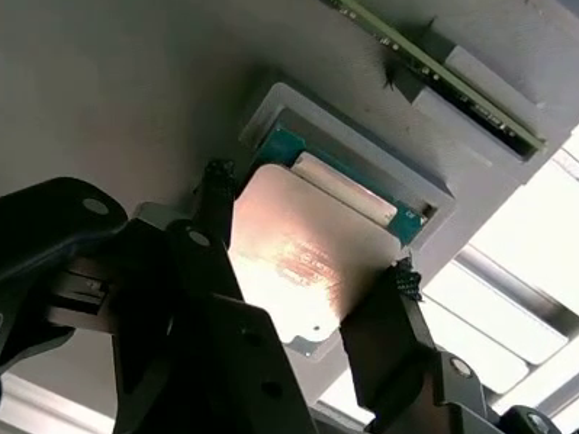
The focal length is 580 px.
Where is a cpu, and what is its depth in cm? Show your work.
Position in the image: (290, 253)
Opposite edges: (238, 197), (354, 302)
Size in the image = √((354 - 238)² + (302 - 197)²) = 156 px
Physical size ≈ 4.1 cm
Distance from the camera = focal length · physical size / size in the image = 580 · 4.1 / 156 = 15.2 cm
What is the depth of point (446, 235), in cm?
16.8
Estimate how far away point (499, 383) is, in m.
0.209
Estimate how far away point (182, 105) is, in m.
0.150
